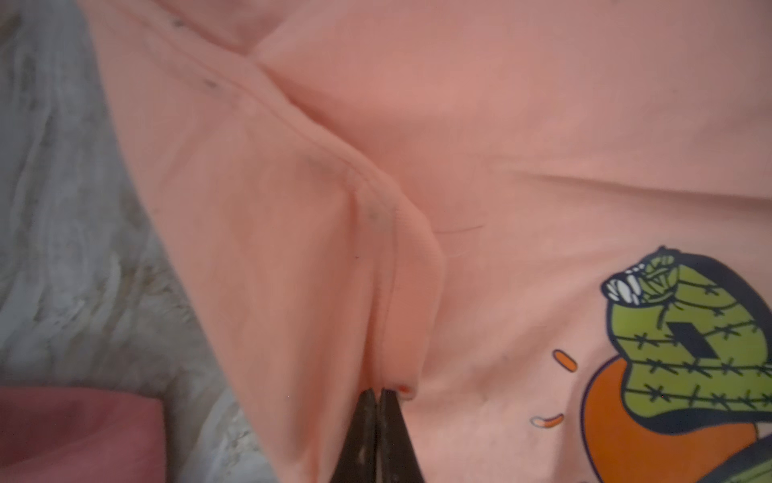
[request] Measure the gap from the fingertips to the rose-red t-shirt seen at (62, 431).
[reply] Around 11.5cm
